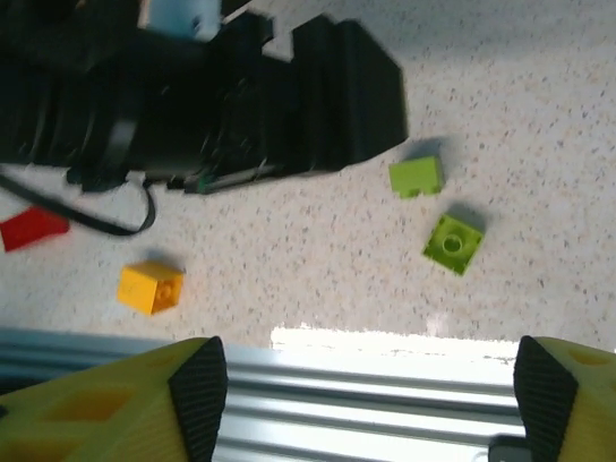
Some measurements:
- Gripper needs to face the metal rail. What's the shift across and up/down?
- right: 0.6 centimetres and down: 19.9 centimetres
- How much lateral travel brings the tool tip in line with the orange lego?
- left: 17.9 centimetres
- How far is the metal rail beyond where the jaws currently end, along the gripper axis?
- 17.5 centimetres
